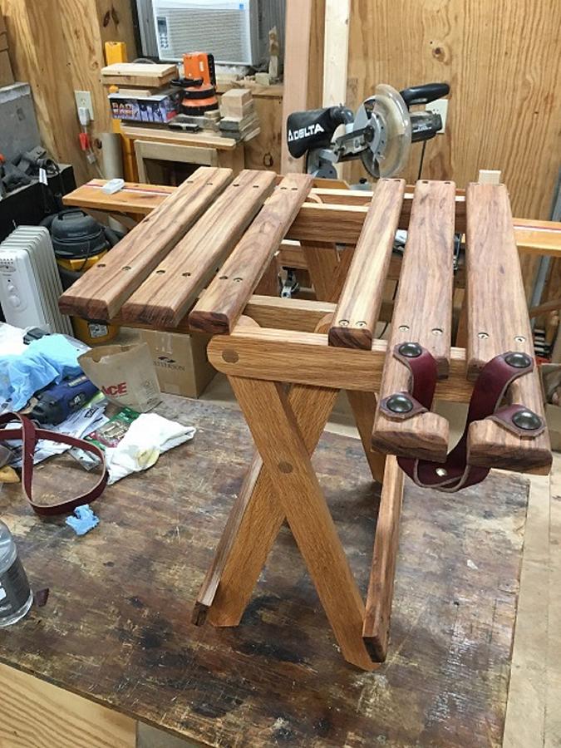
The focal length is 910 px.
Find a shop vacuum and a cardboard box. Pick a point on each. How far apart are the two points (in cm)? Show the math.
Shop vacuum: at (79, 259), depth ~ 275.5 cm
Cardboard box: at (180, 361), depth ~ 254.2 cm
Difference in the image plane ~ 45.6 cm
Depth difference = 275.5 - 254.2 = 21.3 cm
Straight-line distance = sqrt(difference in the image plane**2 + depth difference**2) = sqrt(45.6**2 + 21.3**2) = 50.3 cm
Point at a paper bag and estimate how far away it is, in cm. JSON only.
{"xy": [124, 375], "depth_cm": 193.2}
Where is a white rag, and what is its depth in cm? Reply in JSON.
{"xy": [145, 445], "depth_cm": 181.6}
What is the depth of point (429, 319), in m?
1.310
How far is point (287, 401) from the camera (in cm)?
136.7
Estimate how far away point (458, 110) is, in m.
2.594
